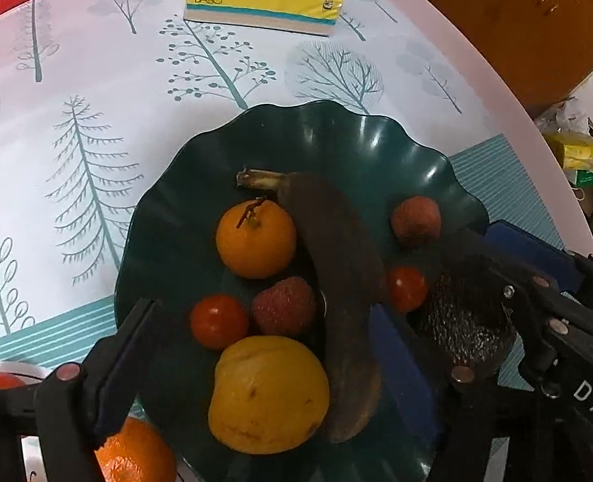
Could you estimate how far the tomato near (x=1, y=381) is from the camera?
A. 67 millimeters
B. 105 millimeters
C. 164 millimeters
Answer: B. 105 millimeters
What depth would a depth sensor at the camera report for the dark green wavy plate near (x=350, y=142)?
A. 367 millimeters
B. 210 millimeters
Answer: B. 210 millimeters
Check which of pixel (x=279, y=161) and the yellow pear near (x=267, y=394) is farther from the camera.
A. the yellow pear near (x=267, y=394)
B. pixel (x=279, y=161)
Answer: B. pixel (x=279, y=161)
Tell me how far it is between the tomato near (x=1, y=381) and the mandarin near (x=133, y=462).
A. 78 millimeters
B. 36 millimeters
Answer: A. 78 millimeters
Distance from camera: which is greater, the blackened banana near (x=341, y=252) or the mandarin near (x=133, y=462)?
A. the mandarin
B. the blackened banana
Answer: B. the blackened banana
